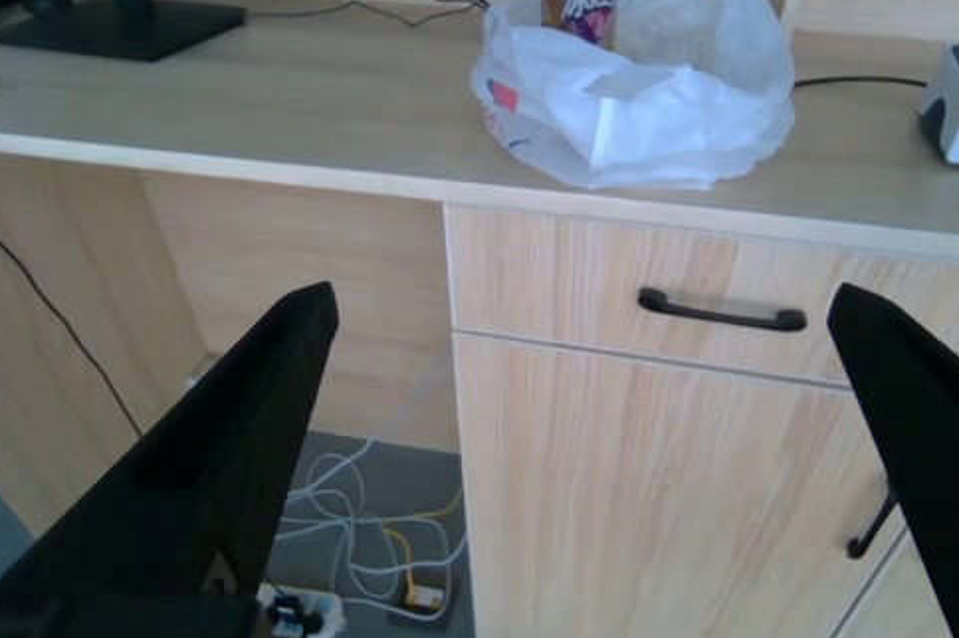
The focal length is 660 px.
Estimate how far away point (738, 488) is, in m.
0.583
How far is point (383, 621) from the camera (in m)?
1.080
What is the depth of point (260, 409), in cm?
9.2
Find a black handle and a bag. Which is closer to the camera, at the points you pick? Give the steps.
Black handle: at (652, 300), depth ≈ 46.3 cm
Bag: at (662, 115), depth ≈ 37.0 cm
Compare the depths: 37.0 < 46.3
Closer to the camera: bag
